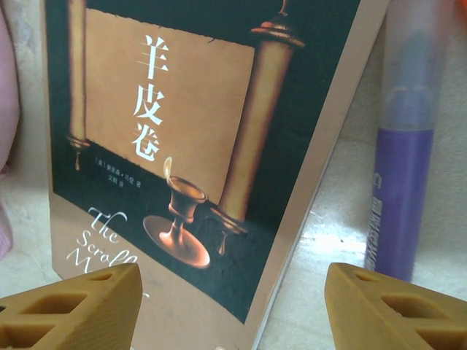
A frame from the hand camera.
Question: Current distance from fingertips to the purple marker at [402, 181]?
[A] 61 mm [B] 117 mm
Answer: A

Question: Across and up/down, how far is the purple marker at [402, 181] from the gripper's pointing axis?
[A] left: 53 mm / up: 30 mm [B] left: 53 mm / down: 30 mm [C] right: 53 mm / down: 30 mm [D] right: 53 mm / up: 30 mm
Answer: D

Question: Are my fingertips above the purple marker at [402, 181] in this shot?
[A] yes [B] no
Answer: B

